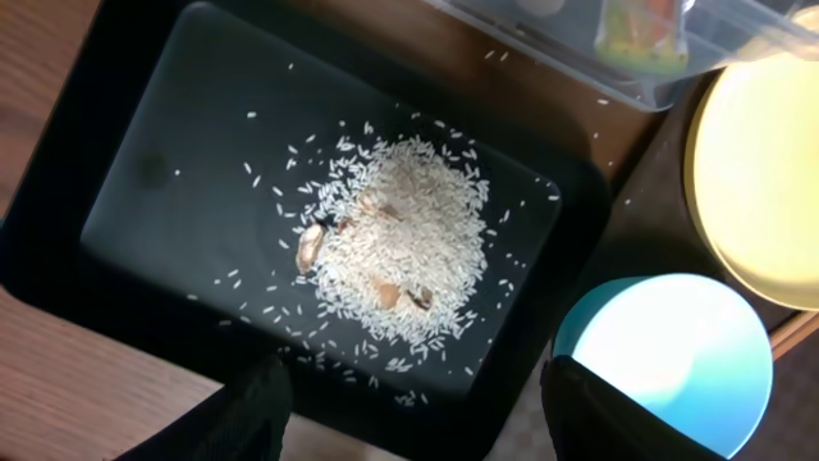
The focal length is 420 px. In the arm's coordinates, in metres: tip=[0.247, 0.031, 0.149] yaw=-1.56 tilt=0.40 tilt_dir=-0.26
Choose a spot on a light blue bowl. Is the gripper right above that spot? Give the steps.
Light blue bowl: at (663, 332)
Going straight down, the gripper lands at: (381, 271)
Gap right in the picture ≈ 0.184 m
Gap up in the picture ≈ -0.042 m
Picture right, in the arm's axes = (cos(yaw), sin(yaw)) = (cos(-1.56), sin(-1.56)) = (0.011, -1.000)
Picture up, in the arm's axes = (-sin(yaw), cos(yaw)) = (1.000, 0.011)
Move = gap right · picture right + gap up · picture up = 0.184 · (0.011, -1.000) + (-0.042) · (1.000, 0.011) = (-0.040, -0.184) m
Target = tip + move = (0.247, 0.031) + (-0.040, -0.184) = (0.207, -0.153) m
Length of the move = √((-0.040)² + (-0.184)²) = 0.188 m
Lined up (within 0.02 m)? 0.188 ≥ 0.02, so no
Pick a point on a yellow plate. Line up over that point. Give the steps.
Yellow plate: at (751, 155)
Going straight down, the gripper lands at: (381, 271)
Gap right in the picture ≈ 0.238 m
Gap up in the picture ≈ 0.073 m
Picture right, in the arm's axes = (cos(yaw), sin(yaw)) = (cos(-1.56), sin(-1.56)) = (0.011, -1.000)
Picture up, in the arm's axes = (-sin(yaw), cos(yaw)) = (1.000, 0.011)
Move = gap right · picture right + gap up · picture up = 0.238 · (0.011, -1.000) + 0.073 · (1.000, 0.011) = (0.076, -0.237) m
Target = tip + move = (0.247, 0.031) + (0.076, -0.237) = (0.323, -0.206) m
Length of the move = √(0.076² + (-0.237)²) = 0.249 m
Already lined up (within 0.02 m)? 0.249 ≥ 0.02, so no
